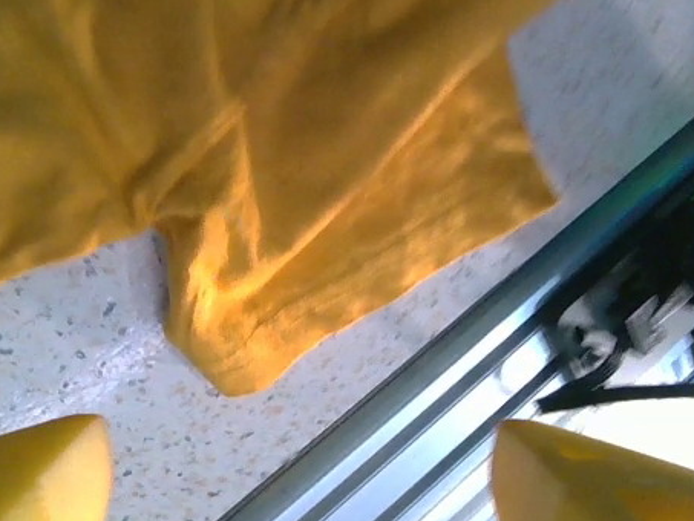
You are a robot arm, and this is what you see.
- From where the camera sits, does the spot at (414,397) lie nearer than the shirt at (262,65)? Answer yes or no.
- No
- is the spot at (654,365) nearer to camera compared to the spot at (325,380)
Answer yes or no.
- No
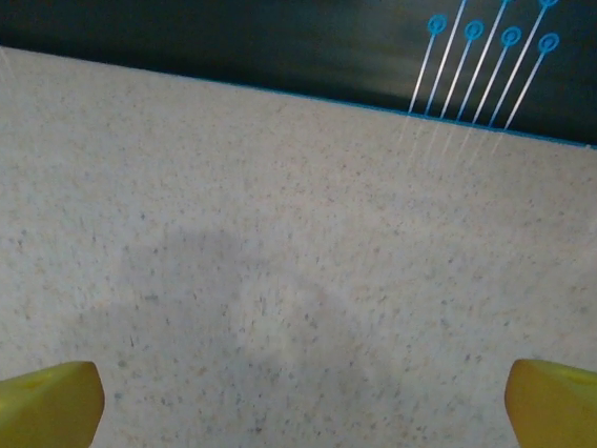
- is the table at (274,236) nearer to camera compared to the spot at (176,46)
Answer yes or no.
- Yes
